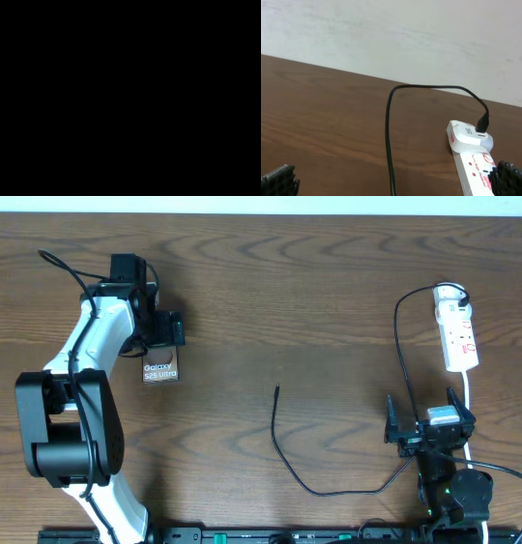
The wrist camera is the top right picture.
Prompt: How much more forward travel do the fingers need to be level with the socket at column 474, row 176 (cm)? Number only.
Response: 16.3

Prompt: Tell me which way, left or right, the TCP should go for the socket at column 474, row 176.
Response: right

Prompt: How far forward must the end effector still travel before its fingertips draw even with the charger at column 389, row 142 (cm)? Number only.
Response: 23.6

